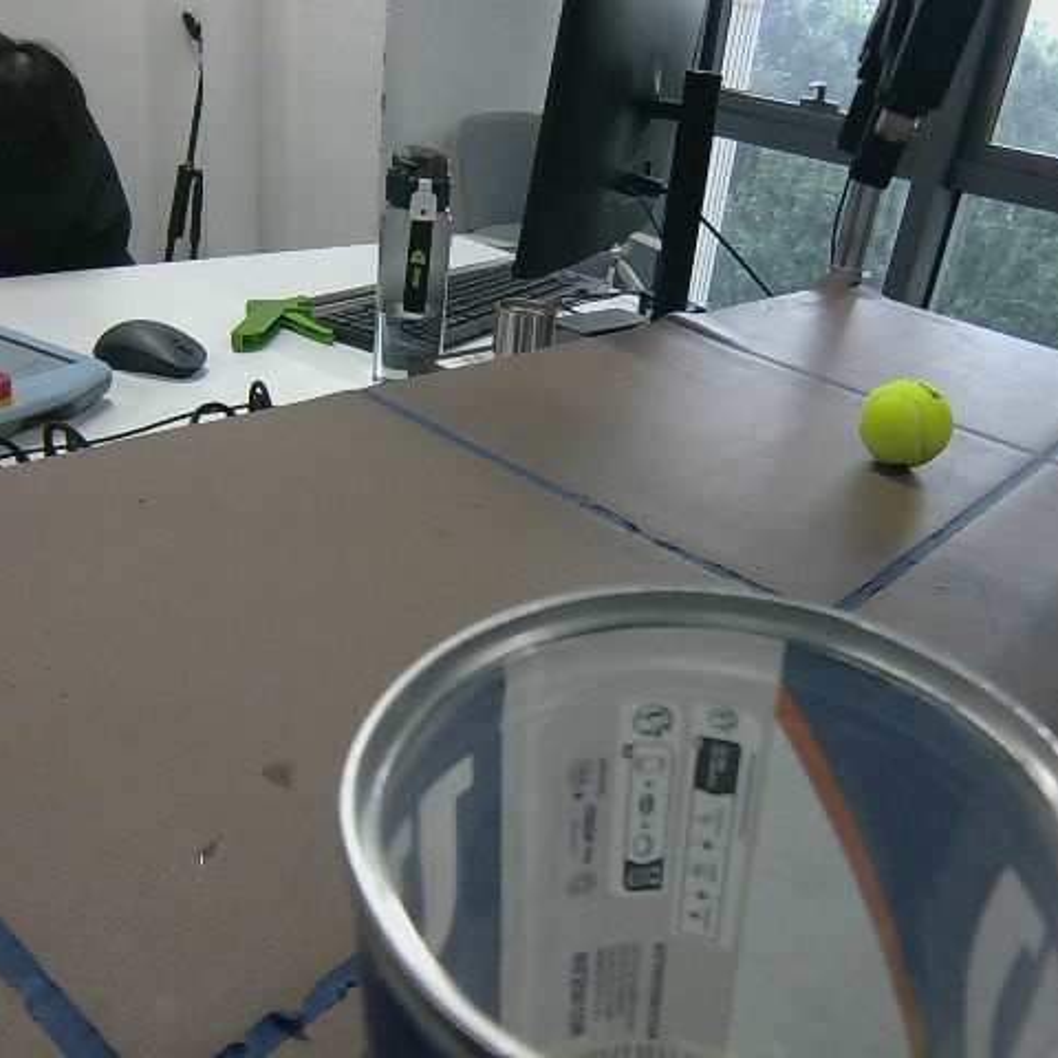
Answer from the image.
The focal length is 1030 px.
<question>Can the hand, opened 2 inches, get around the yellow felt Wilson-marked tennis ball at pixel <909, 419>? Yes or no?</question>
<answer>No</answer>
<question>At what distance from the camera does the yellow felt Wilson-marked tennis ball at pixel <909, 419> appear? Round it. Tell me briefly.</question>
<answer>Maybe 29 inches.</answer>
